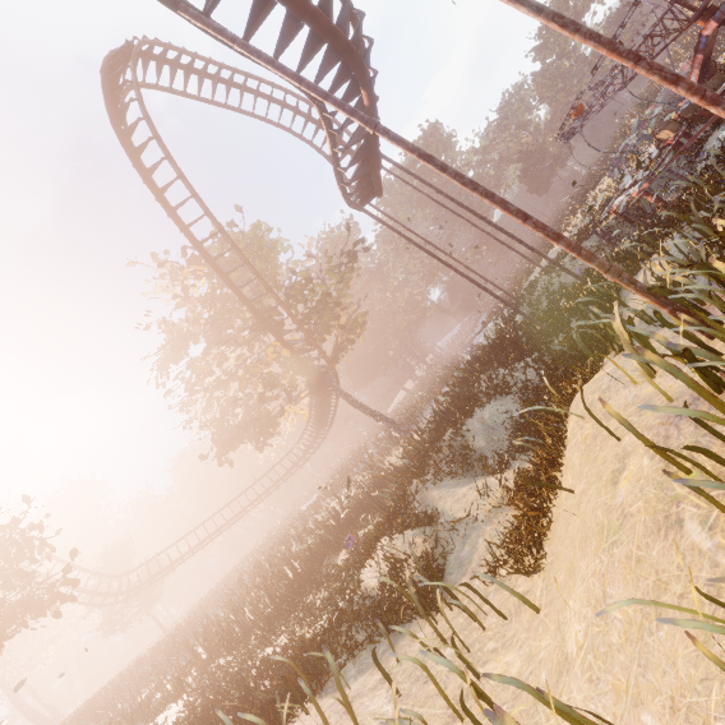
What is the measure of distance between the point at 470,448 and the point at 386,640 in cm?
568

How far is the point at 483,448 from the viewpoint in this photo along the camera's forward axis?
11660 millimetres

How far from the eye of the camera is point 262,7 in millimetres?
7076

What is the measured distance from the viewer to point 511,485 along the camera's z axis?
9212mm

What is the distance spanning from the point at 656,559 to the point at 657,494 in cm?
58

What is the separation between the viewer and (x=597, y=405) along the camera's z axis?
659 cm

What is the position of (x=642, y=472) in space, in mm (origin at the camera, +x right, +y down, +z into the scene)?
(2747, 1078, 4026)

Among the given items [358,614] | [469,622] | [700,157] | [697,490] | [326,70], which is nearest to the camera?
[697,490]

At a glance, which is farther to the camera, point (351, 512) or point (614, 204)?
point (351, 512)

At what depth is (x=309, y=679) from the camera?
799cm

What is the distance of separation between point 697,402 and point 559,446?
3.79m

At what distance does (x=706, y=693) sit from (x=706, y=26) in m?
19.3

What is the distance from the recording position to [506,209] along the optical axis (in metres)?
5.66

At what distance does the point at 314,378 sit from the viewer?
26.0m

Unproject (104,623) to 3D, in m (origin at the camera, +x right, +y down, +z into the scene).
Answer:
(-24.75, 24.95, 39.63)

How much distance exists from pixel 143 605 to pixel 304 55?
2006 inches

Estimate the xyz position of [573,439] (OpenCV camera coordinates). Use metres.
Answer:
(3.58, 1.30, 6.95)

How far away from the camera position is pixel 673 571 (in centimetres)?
312

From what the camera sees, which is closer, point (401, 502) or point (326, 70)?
point (326, 70)

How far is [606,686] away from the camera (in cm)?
332

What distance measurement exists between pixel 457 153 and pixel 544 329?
6446 cm

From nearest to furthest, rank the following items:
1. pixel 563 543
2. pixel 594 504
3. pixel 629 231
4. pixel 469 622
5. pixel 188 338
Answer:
pixel 594 504 → pixel 563 543 → pixel 469 622 → pixel 629 231 → pixel 188 338

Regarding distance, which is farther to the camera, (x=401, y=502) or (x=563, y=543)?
(x=401, y=502)
